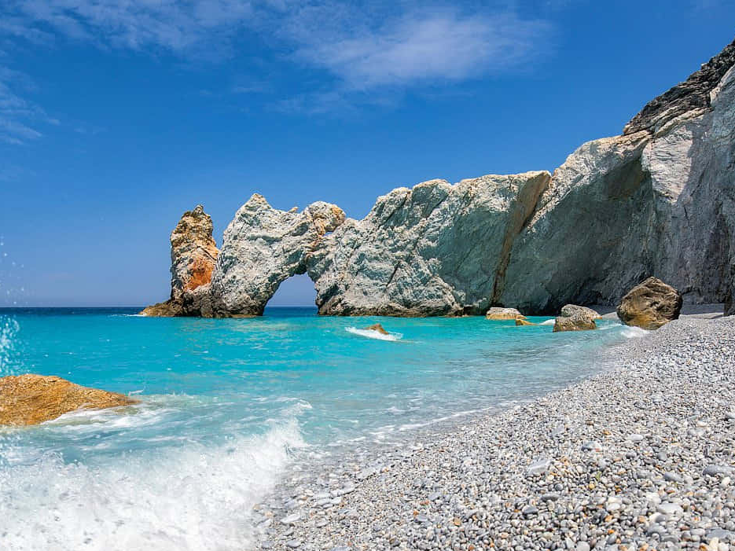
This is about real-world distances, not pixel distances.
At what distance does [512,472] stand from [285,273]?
194ft

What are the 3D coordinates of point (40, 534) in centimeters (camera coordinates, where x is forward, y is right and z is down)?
(585, -321, 257)

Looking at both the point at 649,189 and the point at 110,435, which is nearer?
the point at 110,435

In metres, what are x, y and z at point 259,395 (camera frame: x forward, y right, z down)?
(13.21, -2.37, 2.74)

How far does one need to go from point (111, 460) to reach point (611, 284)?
158ft

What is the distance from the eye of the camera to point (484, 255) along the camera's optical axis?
53.6 meters

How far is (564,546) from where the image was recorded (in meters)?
3.91

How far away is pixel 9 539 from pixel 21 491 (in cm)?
127

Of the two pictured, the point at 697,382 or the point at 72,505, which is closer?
the point at 72,505

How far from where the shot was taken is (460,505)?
17.1ft

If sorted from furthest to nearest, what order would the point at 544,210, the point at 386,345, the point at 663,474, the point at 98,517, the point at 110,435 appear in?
the point at 544,210 → the point at 386,345 → the point at 110,435 → the point at 98,517 → the point at 663,474

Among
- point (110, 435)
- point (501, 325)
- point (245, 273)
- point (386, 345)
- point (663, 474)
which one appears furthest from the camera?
point (245, 273)

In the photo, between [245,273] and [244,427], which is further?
[245,273]

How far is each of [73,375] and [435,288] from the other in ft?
136

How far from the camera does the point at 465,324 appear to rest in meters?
42.8

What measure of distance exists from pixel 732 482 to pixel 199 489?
5.63 m

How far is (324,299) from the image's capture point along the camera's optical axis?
64.6 metres

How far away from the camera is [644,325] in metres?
28.1

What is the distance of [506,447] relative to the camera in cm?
672

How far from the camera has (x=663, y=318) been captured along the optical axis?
1111 inches

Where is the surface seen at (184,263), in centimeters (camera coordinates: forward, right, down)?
(6526, -1966, -108)

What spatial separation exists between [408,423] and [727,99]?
32.9 m

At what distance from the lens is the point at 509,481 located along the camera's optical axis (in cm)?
546
